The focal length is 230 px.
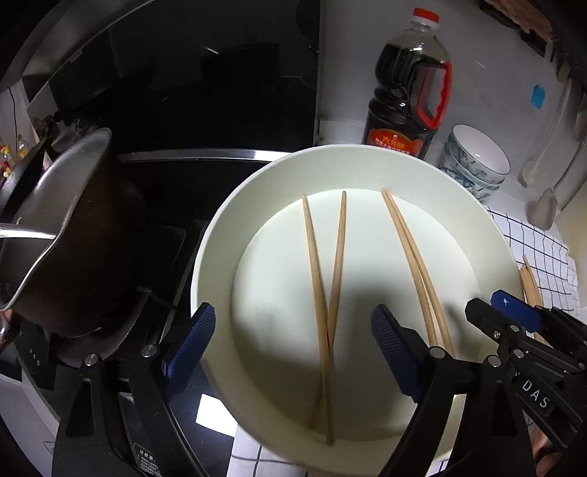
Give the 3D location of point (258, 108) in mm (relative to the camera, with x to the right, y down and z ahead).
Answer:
(-47, -187, 265)

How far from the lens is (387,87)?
0.200 metres

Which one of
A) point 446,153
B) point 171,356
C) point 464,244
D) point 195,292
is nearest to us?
point 171,356

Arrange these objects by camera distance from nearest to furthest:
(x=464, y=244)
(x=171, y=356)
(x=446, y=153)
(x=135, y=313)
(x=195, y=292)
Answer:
1. (x=171, y=356)
2. (x=195, y=292)
3. (x=135, y=313)
4. (x=464, y=244)
5. (x=446, y=153)

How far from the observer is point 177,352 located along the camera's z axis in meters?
0.068

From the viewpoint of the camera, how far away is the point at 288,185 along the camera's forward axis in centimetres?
22.4

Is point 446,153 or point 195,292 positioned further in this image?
point 446,153

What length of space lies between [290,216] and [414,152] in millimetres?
183

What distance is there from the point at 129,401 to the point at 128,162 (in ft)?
1.432

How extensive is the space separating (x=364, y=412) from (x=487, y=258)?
0.199 metres

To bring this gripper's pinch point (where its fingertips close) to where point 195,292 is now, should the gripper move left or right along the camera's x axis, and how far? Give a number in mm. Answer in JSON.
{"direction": "left", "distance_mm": 61}

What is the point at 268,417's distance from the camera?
119 mm

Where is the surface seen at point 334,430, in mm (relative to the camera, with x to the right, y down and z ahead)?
(31, 140, 127)

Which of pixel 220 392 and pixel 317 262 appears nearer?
pixel 220 392

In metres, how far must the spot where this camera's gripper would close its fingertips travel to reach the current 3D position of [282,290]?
0.062

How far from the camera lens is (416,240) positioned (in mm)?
220

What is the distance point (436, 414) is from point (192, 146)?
424 millimetres

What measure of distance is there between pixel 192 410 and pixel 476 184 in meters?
0.437

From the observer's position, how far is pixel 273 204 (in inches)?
8.82

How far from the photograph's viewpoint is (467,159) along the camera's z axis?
0.227m

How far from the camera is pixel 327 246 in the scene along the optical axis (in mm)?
215

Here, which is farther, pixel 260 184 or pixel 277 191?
pixel 277 191

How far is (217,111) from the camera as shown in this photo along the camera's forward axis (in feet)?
0.900

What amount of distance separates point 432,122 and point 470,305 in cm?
22.4

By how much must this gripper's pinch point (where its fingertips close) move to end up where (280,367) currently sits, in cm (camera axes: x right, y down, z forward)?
(-1.0, 6.0, 2.7)

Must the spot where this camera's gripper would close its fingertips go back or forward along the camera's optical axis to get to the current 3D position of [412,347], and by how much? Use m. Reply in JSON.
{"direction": "back", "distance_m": 0.059}

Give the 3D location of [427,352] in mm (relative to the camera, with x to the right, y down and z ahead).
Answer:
(50, 40, 66)
